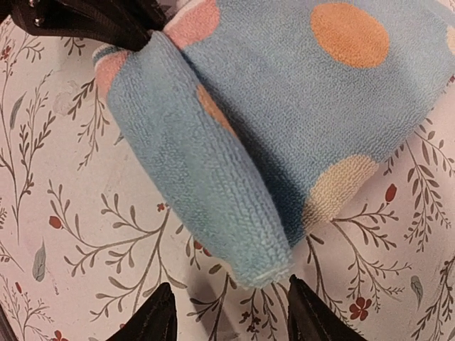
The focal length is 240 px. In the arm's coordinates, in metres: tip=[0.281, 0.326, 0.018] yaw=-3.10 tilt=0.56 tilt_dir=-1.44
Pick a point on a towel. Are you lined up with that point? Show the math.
Towel: at (258, 109)
Going straight down, the gripper lands at: (233, 283)
Gap right in the picture ≈ 0.013 m
Gap up in the picture ≈ 0.076 m
Picture right, in the arm's axes = (cos(yaw), sin(yaw)) = (cos(-3.10), sin(-3.10)) = (-0.999, -0.042)
Picture up, in the arm's axes = (-sin(yaw), cos(yaw)) = (0.042, -0.999)
Move = gap right × picture right + gap up × picture up = 0.013 × (-0.999, -0.042) + 0.076 × (0.042, -0.999) = (-0.010, -0.076) m
Goal = tip + move = (0.281, 0.326) + (-0.010, -0.076) = (0.271, 0.250) m
Length of the move = √((-0.010)² + (-0.076)²) = 0.077 m
Lined up (within 0.02 m)? 0.077 ≥ 0.02, so no
